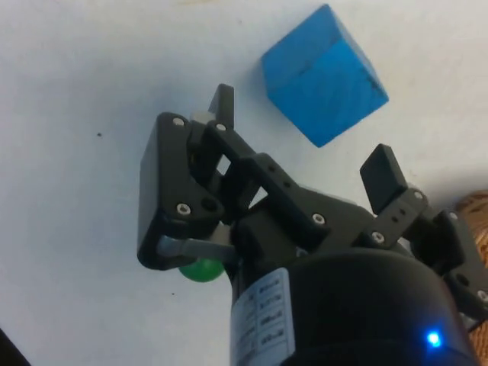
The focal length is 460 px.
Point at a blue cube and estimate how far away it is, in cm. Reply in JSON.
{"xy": [324, 76], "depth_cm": 24.2}
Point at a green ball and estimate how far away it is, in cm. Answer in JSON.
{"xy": [202, 270], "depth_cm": 35.8}
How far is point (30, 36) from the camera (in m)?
0.28
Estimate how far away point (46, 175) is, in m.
0.34
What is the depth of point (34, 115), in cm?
31.0
